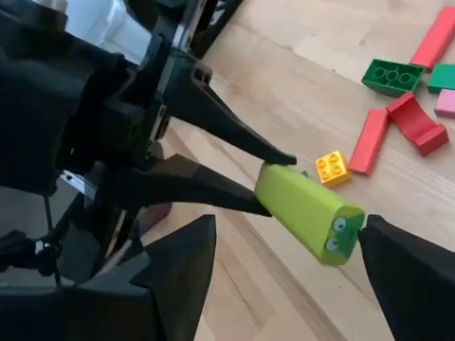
[request] If I add a logo on one half, which half keeps it off the long red block at (451, 15), left or right?
[reply] left
[request] On a mirror-reversed display of this view, which side of the lime-green block at (322, 221) would the long red block at (451, 15) show up on, left or right?
[reply] left
[request] To focus on the long red block at (451, 15) instead of the lime-green block at (322, 221), should a photographer set the lens nearer or farther?
[reply] farther
